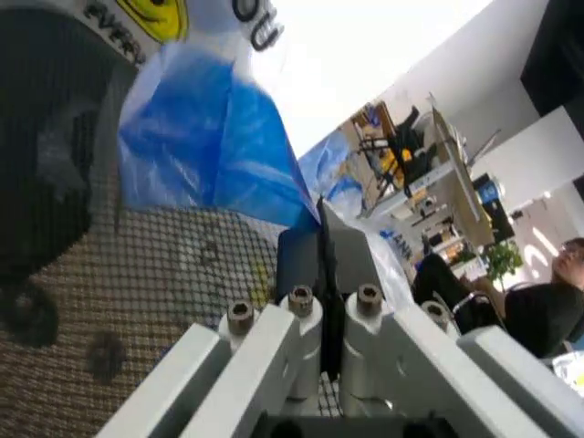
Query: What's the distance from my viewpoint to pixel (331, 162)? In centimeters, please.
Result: Depth: 116.0 cm.
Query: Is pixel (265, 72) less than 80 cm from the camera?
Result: yes
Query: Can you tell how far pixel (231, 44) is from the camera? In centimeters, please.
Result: Its depth is about 33.7 cm.
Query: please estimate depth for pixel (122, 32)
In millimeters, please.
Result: Estimated at 328 mm.
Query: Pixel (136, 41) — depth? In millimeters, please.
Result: About 334 mm from the camera.
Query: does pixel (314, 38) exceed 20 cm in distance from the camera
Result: yes
